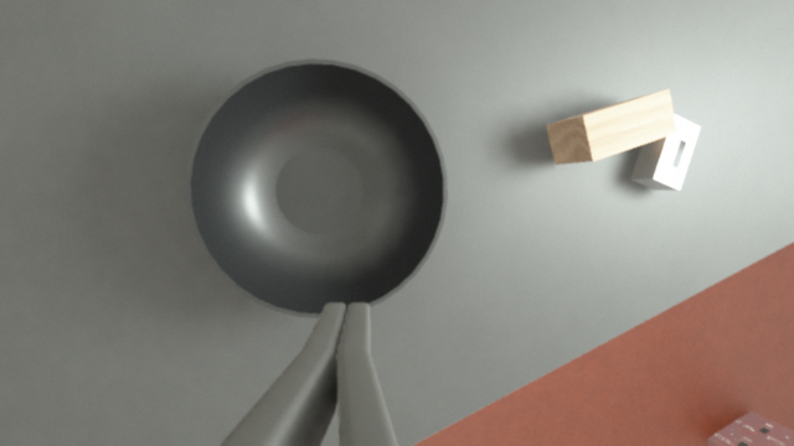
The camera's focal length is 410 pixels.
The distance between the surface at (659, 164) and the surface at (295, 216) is 336 mm.
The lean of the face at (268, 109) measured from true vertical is 37°.
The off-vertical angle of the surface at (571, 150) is 0°.
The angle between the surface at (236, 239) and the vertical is 36°.
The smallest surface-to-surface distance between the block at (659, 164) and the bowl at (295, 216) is 222 mm.
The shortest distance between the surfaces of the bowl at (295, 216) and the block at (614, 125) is 130 mm.
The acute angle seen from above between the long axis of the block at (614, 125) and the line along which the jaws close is 18°.
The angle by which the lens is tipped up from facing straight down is 15°.
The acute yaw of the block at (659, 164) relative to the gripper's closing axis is 72°.
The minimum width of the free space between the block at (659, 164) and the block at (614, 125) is 14 mm.
